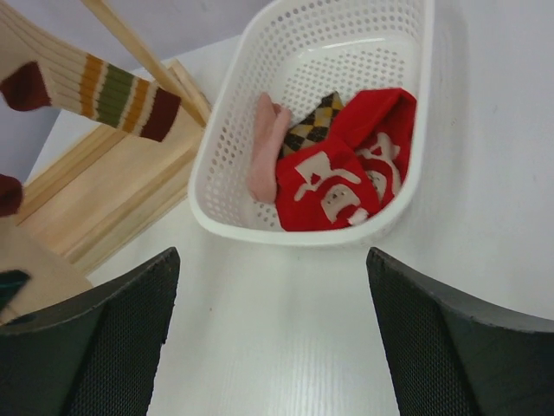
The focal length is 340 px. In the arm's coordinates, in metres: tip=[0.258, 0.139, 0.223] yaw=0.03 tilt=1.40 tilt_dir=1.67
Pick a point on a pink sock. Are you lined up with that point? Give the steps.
Pink sock: at (264, 147)
Going straight down, the gripper lands at: (366, 332)
Offset right in the picture ≈ -0.083 m
Offset up in the picture ≈ 0.214 m
Picture right, in the arm's axes = (cos(yaw), sin(yaw)) = (cos(0.03), sin(0.03)) = (1.000, 0.030)
Picture up, in the arm's axes = (-sin(yaw), cos(yaw)) = (-0.030, 1.000)
Move = offset right × picture right + offset up × picture up = -0.083 × (1.000, 0.030) + 0.214 × (-0.030, 1.000) = (-0.089, 0.212) m
New position = tip + move = (0.258, 0.139) + (-0.089, 0.212) = (0.169, 0.351) m
Distance to move = √((-0.089)² + 0.212²) = 0.230 m
Lined up (within 0.02 m)? 0.230 ≥ 0.02, so no
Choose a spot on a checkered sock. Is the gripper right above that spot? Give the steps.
Checkered sock: at (312, 121)
Going straight down, the gripper lands at: (366, 332)
Offset right in the picture ≈ -0.027 m
Offset up in the picture ≈ 0.250 m
Picture right, in the arm's axes = (cos(yaw), sin(yaw)) = (cos(0.03), sin(0.03)) = (1.000, 0.030)
Picture up, in the arm's axes = (-sin(yaw), cos(yaw)) = (-0.030, 1.000)
Move = offset right × picture right + offset up × picture up = -0.027 × (1.000, 0.030) + 0.250 × (-0.030, 1.000) = (-0.035, 0.249) m
New position = tip + move = (0.258, 0.139) + (-0.035, 0.249) = (0.223, 0.388) m
Distance to move = √((-0.035)² + 0.249²) = 0.251 m
Lined up (within 0.02 m)? 0.251 ≥ 0.02, so no
